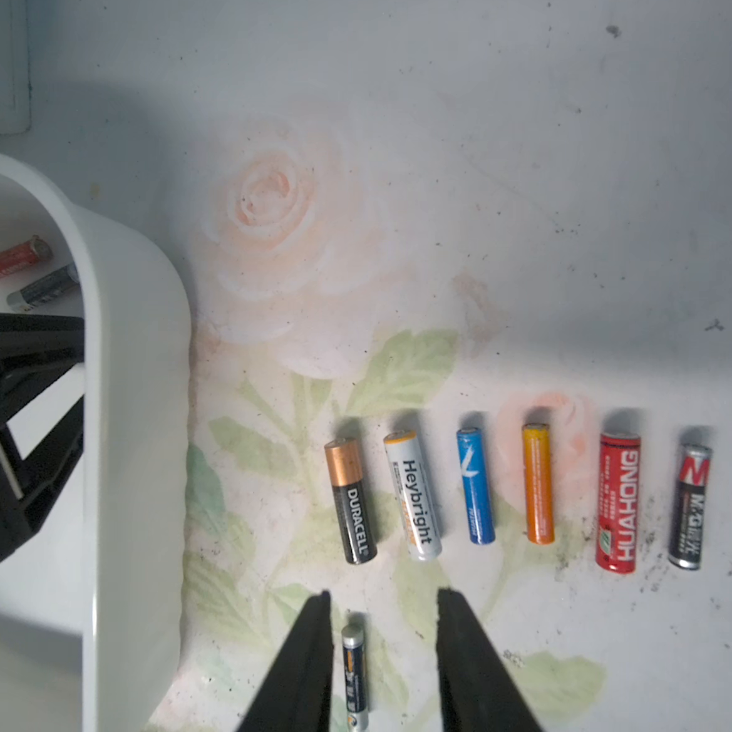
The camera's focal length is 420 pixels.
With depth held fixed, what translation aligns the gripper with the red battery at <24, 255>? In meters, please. Just 0.166 meters left and 0.043 meters up.
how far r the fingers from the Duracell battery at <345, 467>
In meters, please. About 0.080 meters straight-line.
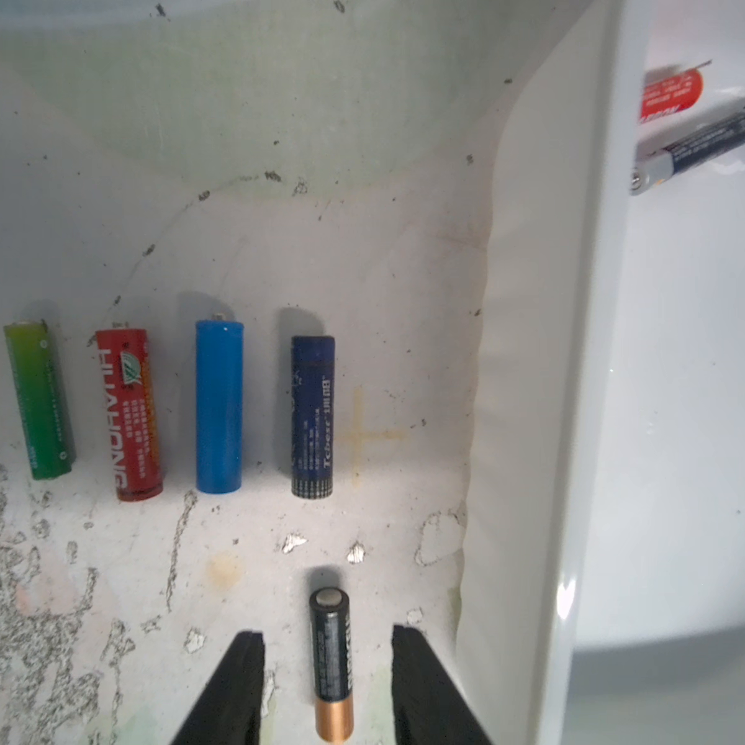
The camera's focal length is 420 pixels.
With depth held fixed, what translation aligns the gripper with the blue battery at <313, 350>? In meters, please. Just 0.005 meters left and 0.043 meters up.
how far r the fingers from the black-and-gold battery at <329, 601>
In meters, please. About 0.047 meters straight-line.
